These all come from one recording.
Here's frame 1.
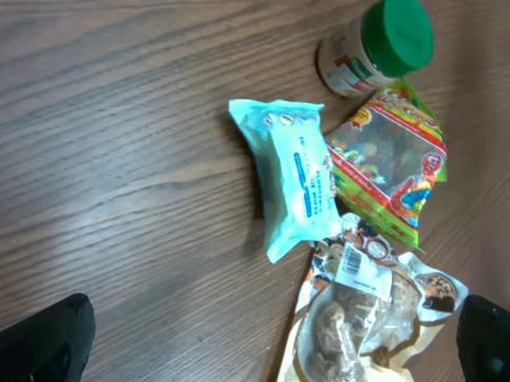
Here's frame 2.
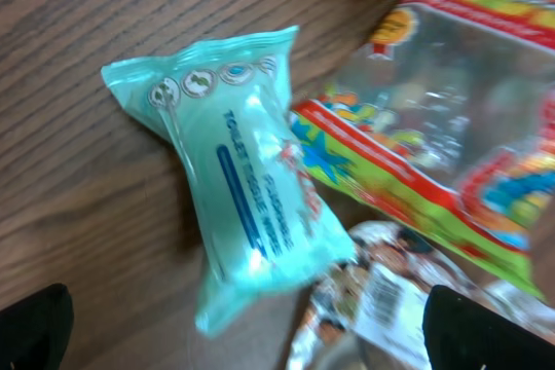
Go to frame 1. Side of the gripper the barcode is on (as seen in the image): right
